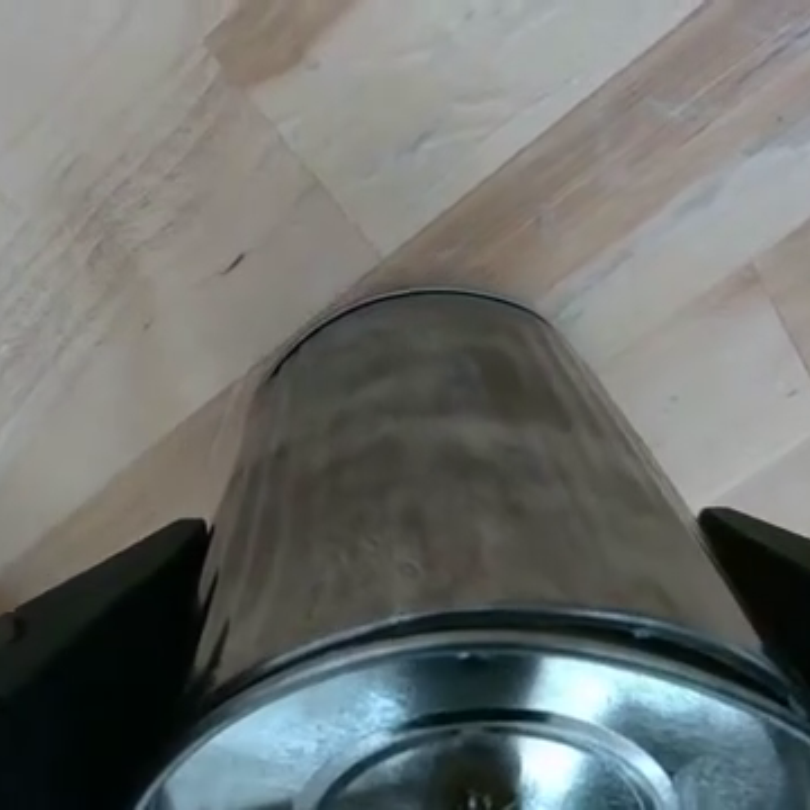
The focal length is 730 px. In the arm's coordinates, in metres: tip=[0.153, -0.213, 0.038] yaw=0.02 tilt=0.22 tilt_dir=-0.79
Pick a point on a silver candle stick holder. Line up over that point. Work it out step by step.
Silver candle stick holder: at (455, 496)
Where the gripper would land: (395, 400)
Error right in the image ≈ -0.005 m, ignoring height (the point only appears right of the landing spot because of the viewpoint)
Error up in the image ≈ 0.023 m, ignoring height (the point only appears below the landing spot because of the viewpoint)
Image right, in the arm's axes = (cos(yaw), sin(yaw)) = (cos(0.02), sin(0.02)) = (1.000, 0.020)
Image up, in the arm's axes = (-sin(yaw), cos(yaw)) = (-0.020, 1.000)
Move = error right × image right + error up × image up = -0.005 × (1.000, 0.020) + 0.023 × (-0.020, 1.000) = (-0.005, 0.023) m
Target = tip + move = (0.153, -0.213) + (-0.005, 0.023) = (0.148, -0.190) m
Length of the move = √((-0.005)² + 0.023²) = 0.024 m
Lined up before moving (within 0.02 m)? 0.024 ≥ 0.02, so no
